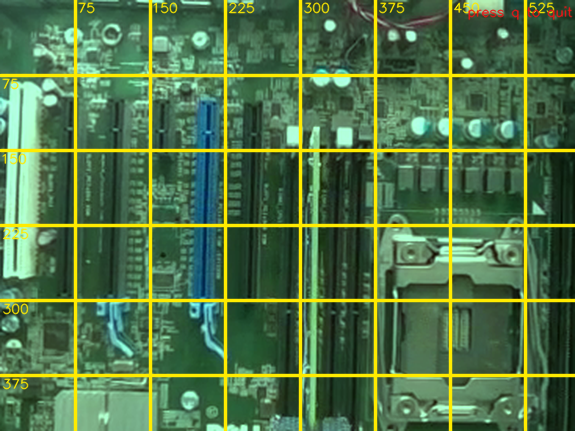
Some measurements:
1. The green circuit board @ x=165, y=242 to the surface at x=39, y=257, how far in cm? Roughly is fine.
approx. 6 cm
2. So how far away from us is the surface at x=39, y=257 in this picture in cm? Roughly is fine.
approx. 28 cm
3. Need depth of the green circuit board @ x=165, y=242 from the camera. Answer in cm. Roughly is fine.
approx. 28 cm
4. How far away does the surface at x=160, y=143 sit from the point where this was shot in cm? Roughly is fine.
approx. 28 cm
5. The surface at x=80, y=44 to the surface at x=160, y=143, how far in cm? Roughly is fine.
approx. 6 cm
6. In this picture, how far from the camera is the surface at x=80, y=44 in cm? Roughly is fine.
approx. 28 cm
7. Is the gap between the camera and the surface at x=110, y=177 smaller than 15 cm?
no
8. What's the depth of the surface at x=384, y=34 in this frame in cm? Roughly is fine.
approx. 29 cm
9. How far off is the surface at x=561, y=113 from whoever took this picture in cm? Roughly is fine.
approx. 29 cm
